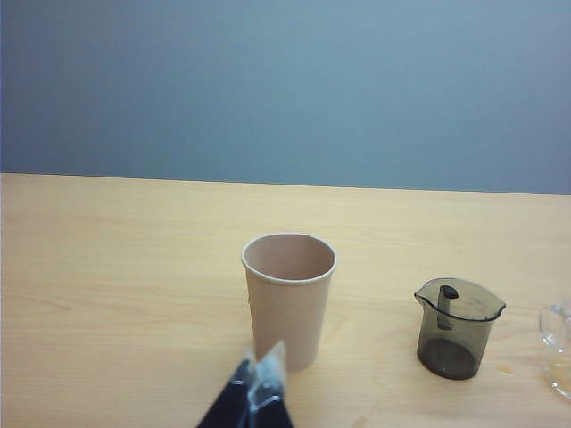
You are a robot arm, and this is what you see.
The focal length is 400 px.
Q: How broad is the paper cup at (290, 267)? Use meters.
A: approximately 0.057 m
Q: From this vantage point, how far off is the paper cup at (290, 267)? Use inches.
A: approximately 13.7 in
